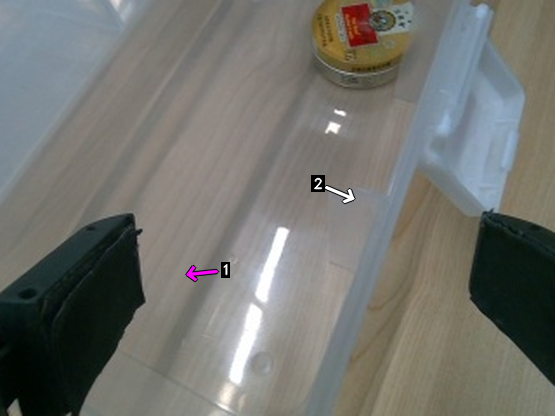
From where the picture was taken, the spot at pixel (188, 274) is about 21.8 cm away.
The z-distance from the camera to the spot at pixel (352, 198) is 22.5 cm.
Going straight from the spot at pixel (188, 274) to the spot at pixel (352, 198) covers 10.7 cm.
